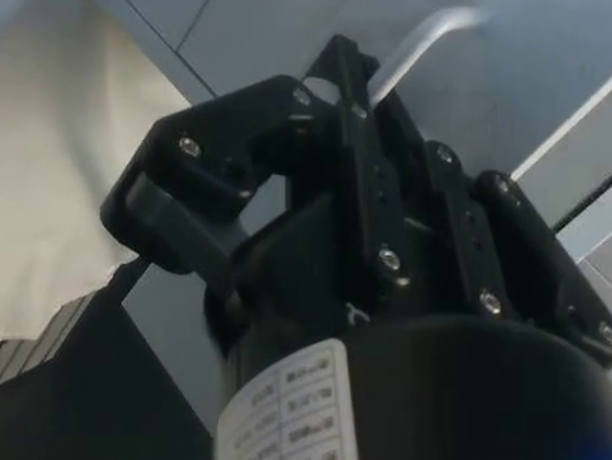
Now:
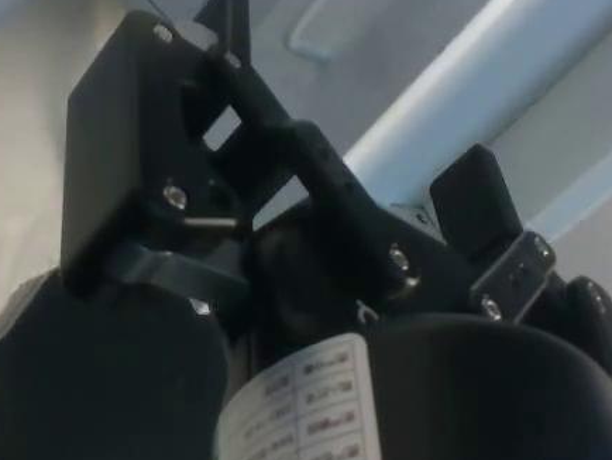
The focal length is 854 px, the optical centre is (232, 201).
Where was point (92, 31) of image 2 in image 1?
[101, 51]
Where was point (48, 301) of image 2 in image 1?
[95, 322]
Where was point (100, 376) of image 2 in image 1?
[148, 399]
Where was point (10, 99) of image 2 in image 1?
[19, 123]
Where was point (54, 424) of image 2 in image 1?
[99, 448]
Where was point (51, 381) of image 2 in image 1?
[98, 404]
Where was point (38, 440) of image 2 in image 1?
out of view
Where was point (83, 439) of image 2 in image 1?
out of view
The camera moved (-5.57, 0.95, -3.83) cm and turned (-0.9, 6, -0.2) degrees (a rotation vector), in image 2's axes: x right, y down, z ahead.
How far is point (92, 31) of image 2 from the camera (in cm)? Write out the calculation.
In image 1: (101, 51)
Lens distortion: small
Corrected for the turn = (101, 51) rotated by (0.9, -6, 0.2) degrees = (8, 33)
Shift in x = 8 - 92 = -84 px
Pixels from centre = 8 - 232 = -224 px
Depth = (focal length * move right - pixels from centre * move ahead) / shift = (854 * (-5.57) - (-224) * (-3.83)) / (-84) = (-4756.78 - 857.92) / (-84) = -5614.7 / (-84) = 66.8 cm
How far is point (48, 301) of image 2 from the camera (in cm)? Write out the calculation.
In image 1: (95, 322)
Lens distortion: small
Corrected for the turn = (95, 322) rotated by (0.9, -6, 0.2) degrees = (1, 310)
Shift in x = 1 - 48 = -47 px
Pixels from centre = 1 - 232 = -231 px
Depth = (focal length * move right - pixels from centre * move ahead) / shift = (854 * (-5.57) - (-231) * (-3.83)) / (-47) = (-4756.78 - 884.73) / (-47) = -5641.51 / (-47) = 120.0 cm
